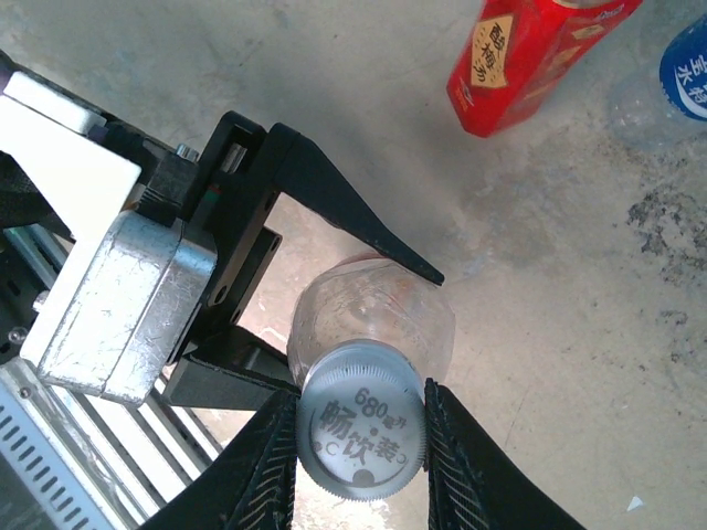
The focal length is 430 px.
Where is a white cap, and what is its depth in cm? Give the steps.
Position in the image: (361, 446)
Endpoints: (356, 340), (364, 500)
Apparent span = sqrt((364 - 356)^2 + (500 - 340)^2) = 160 px
Physical span ≈ 3.3 cm
Depth = focal length * physical span / apparent span = 430 * 3.3 / 160 = 8.9 cm
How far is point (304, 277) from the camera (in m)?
0.36
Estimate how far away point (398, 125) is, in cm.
35.5
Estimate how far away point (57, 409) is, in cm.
36.9
